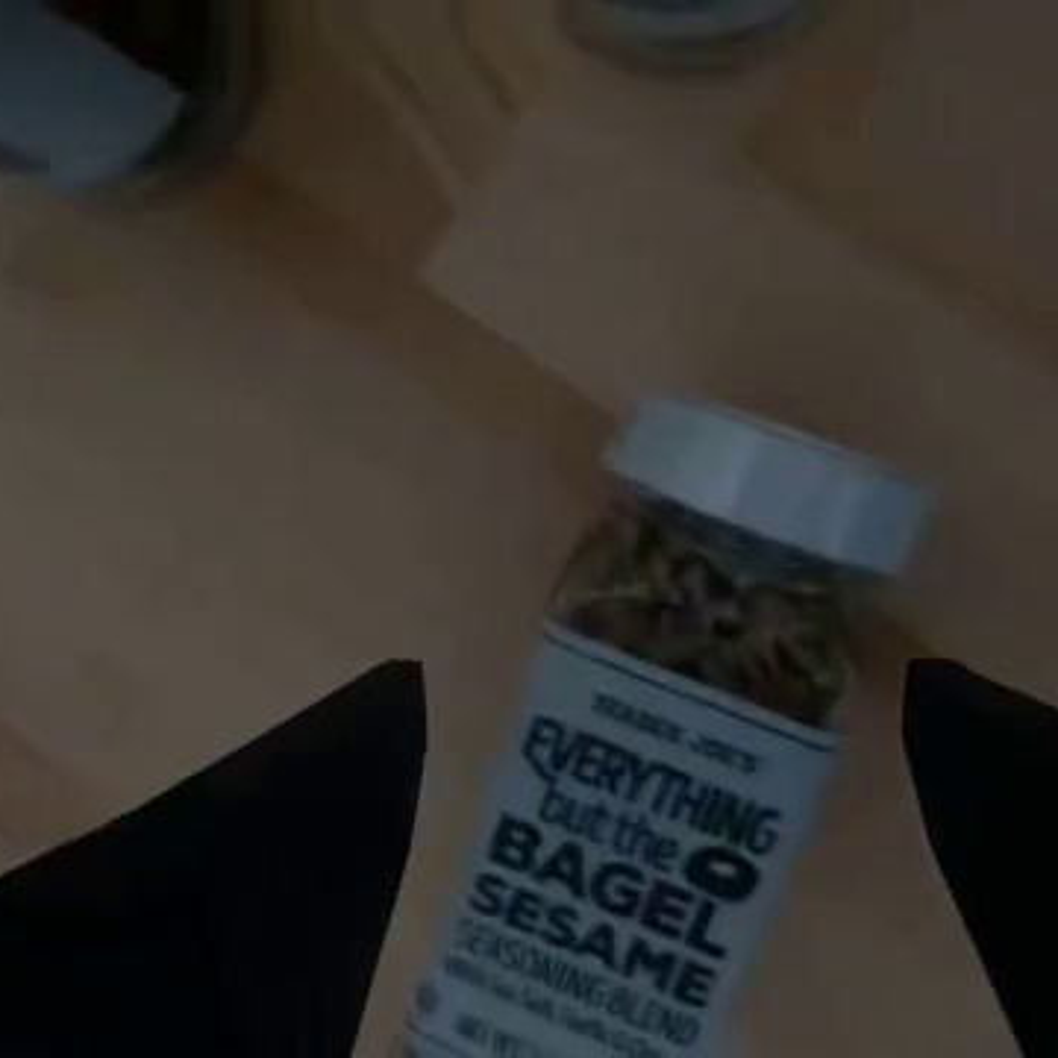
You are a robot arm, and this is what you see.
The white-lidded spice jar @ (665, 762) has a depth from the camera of 0.125 m.
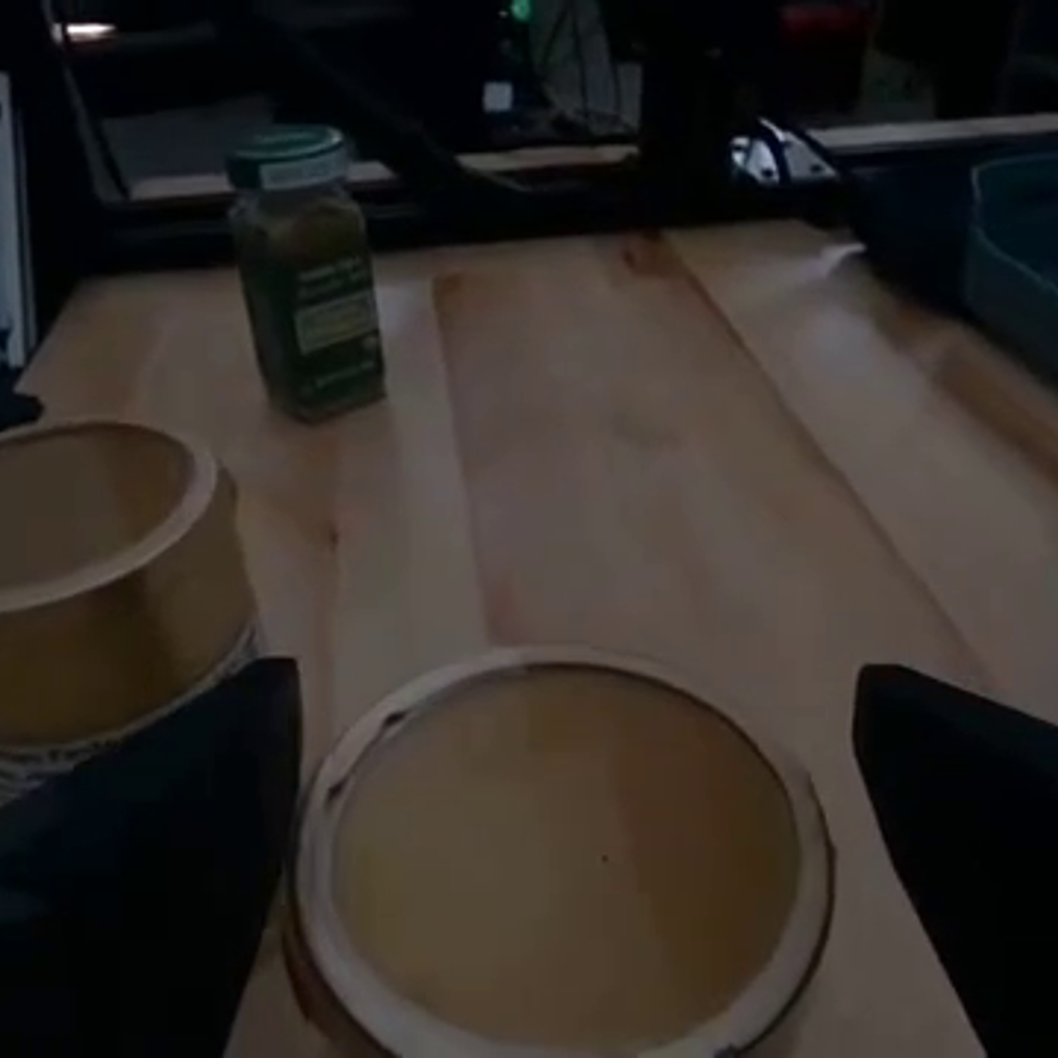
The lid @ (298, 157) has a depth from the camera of 0.338 m.
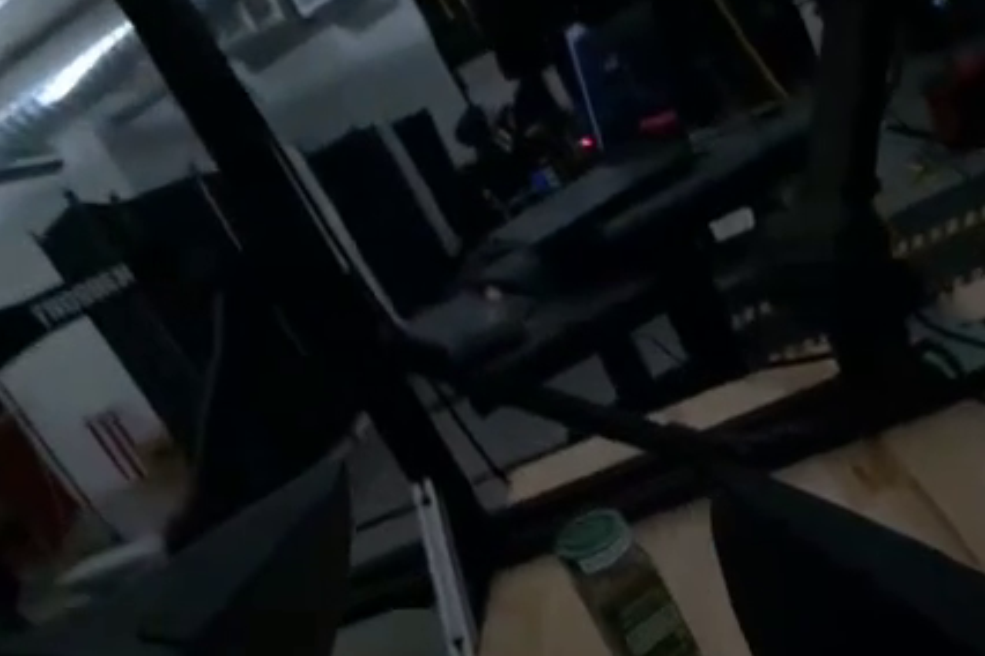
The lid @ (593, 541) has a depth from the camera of 0.432 m.
